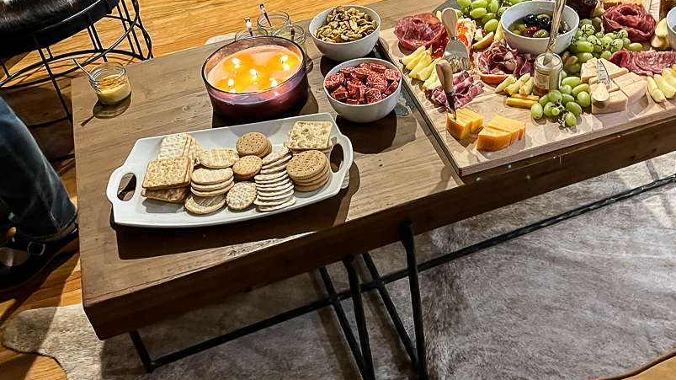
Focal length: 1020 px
**Tell me the distance from the viewpoint to the candle in glass bowl at 254,69.
(1) 1.8 m (2) 2.7 m (3) 1.2 m**
1

**distance from camera to the amber glass bowl at 257,97?
(1) 0.4 m (2) 0.8 m (3) 1.7 m**
3

**I need to know which is nearer the camera, the point at 186,264 or the point at 11,152.
(1) the point at 11,152 (2) the point at 186,264**
2

**i need the depth for the white rectangular platter
(1) 0.8 m (2) 0.4 m (3) 0.2 m (4) 1.7 m**
4

**Please report the distance between the lens and the point at 630,322.
(1) 1.3 m (2) 2.7 m (3) 1.8 m**
3

**Checking: how far is the point at 24,227 from my camera right now?
(1) 3.0 m (2) 2.0 m (3) 1.3 m (4) 0.9 m**
2

